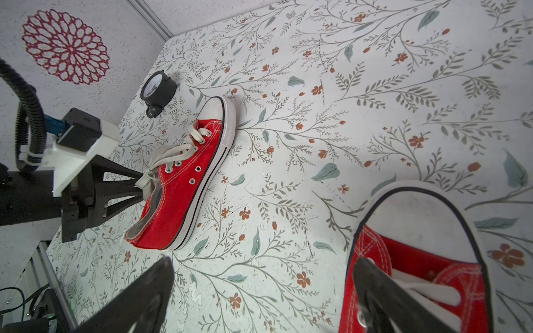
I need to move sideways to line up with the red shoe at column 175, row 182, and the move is 129 millimeters to the left.
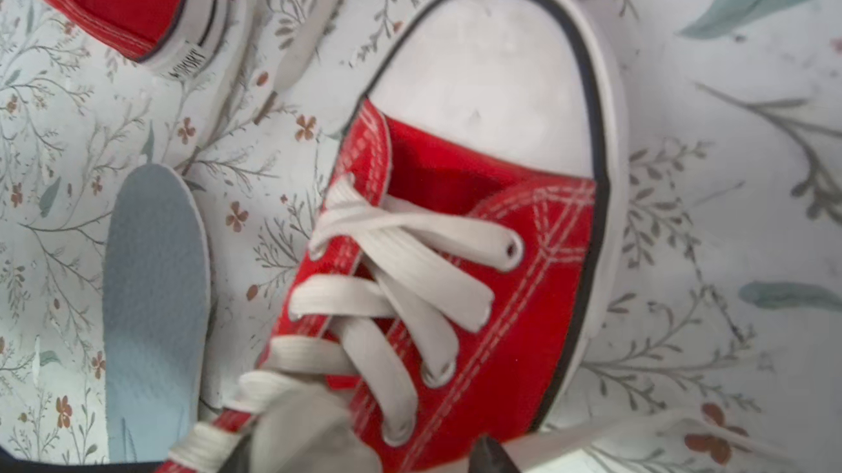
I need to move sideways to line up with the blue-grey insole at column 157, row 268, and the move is 113 millimeters to the left.
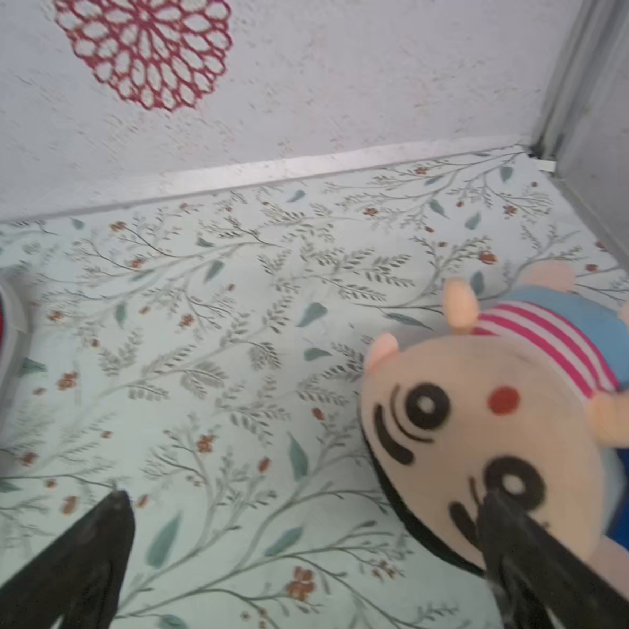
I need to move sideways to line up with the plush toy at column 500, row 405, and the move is 85 millimeters to the right.
